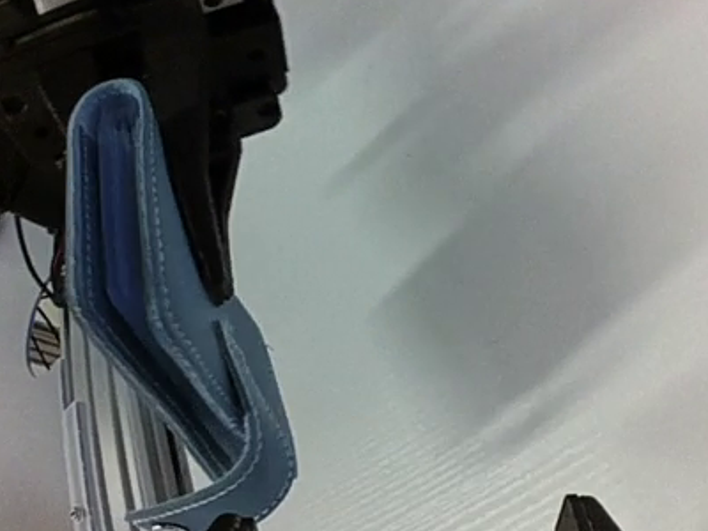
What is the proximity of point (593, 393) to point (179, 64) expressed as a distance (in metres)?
0.17

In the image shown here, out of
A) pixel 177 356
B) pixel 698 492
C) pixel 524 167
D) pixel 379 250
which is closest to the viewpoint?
pixel 177 356

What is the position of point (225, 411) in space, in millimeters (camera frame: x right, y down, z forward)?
(-29, 33, 135)

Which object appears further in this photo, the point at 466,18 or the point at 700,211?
the point at 466,18

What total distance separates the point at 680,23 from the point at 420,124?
0.447ft

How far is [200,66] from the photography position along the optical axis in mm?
164

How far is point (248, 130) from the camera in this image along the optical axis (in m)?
0.22

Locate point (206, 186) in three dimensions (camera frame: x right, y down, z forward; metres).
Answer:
(-0.040, -0.021, 0.160)

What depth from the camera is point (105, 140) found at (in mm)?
142

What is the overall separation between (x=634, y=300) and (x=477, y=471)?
88mm

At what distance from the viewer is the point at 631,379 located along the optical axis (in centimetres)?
19.5

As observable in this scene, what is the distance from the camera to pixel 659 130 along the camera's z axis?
0.21 metres

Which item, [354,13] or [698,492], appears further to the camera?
[354,13]

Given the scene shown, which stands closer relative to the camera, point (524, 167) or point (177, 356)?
point (177, 356)

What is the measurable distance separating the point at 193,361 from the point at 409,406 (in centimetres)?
14.0

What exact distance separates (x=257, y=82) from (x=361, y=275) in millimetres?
115

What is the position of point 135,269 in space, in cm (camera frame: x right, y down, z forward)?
(-5.0, 0.1, 13.4)

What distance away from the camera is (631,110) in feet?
0.74

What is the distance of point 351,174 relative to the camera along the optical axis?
12.58 inches

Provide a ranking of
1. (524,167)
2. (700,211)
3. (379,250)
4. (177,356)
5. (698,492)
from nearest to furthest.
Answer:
(177,356) → (698,492) → (700,211) → (524,167) → (379,250)

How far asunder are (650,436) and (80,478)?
35.7 cm

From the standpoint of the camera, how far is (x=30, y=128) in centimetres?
18.2

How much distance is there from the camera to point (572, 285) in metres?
0.22
